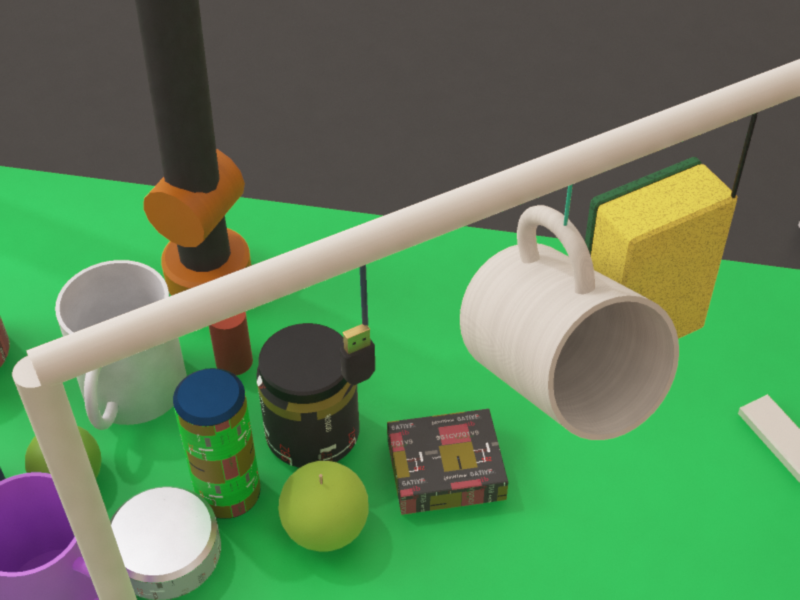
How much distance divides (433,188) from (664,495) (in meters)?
1.615

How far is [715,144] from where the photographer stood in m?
2.644

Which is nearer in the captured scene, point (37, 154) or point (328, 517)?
point (328, 517)

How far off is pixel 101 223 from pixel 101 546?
0.679 metres

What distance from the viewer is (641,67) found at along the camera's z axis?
2.823 metres

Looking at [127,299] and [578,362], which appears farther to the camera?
[127,299]

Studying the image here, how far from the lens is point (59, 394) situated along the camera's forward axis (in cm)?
49.8

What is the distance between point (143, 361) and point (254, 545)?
174mm

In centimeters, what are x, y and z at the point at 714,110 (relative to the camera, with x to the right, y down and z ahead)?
(15.0, -9.0, 58.6)

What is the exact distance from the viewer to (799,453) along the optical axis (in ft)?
3.314

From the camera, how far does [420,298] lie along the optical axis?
114.3 centimetres

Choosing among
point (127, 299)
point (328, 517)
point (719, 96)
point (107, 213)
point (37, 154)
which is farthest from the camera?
point (37, 154)

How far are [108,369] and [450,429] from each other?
282 millimetres

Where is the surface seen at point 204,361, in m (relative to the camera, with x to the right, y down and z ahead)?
(-0.174, 0.055, 1.095)

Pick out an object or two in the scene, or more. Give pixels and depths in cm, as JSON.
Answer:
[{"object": "sponge", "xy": [664, 238], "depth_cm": 64.8}, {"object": "jar", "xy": [306, 396], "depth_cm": 94.3}]

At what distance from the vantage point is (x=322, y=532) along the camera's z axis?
92.5 cm

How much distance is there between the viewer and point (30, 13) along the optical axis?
298.0 centimetres

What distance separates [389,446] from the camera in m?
1.021
